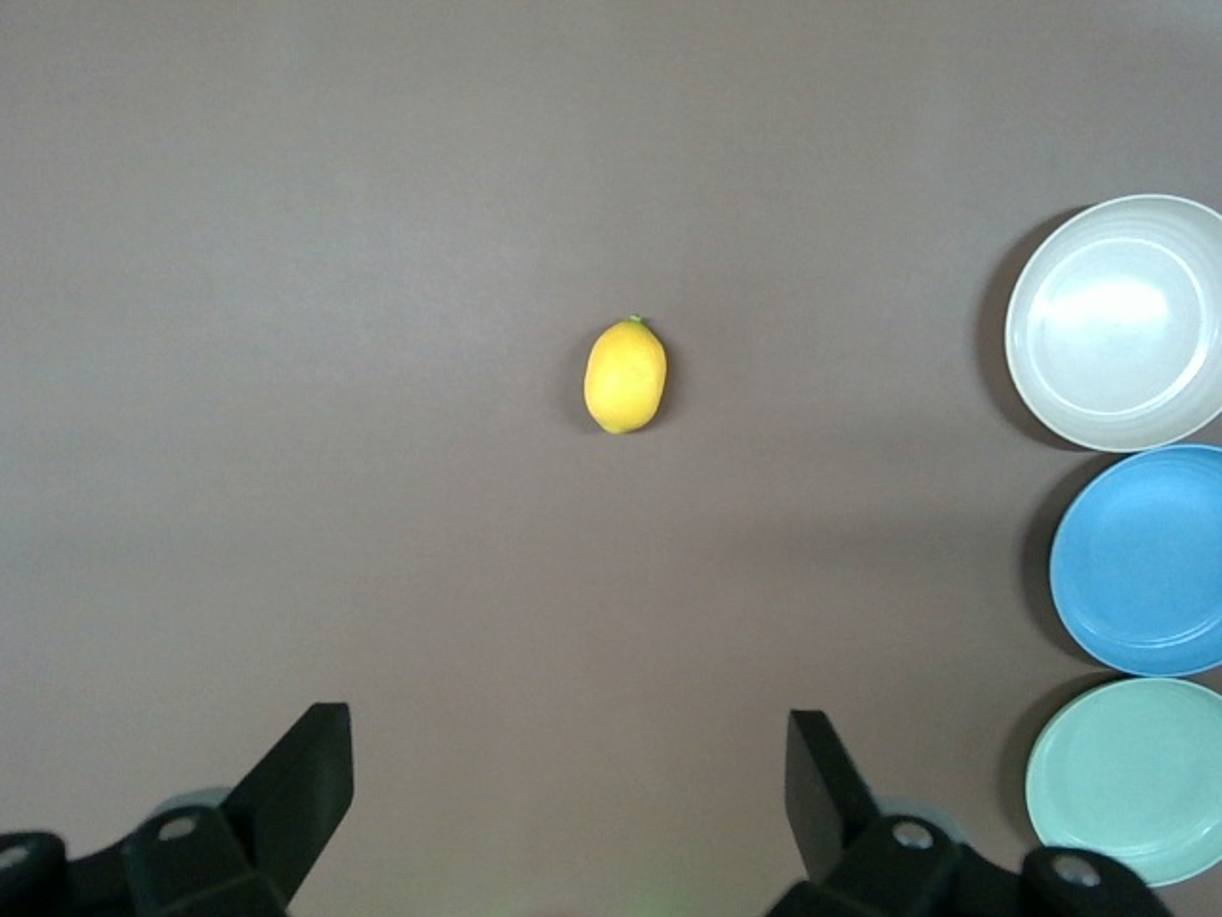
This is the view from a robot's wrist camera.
distance camera to the plate at (1114, 348) = 23.3 inches
the lemon at (625, 371) est. width = 2.4 inches
Distance (the plate at (1114, 348), the lemon at (625, 371)) = 15.6 inches
physical length of the lemon at (625, 371) = 3.4 inches
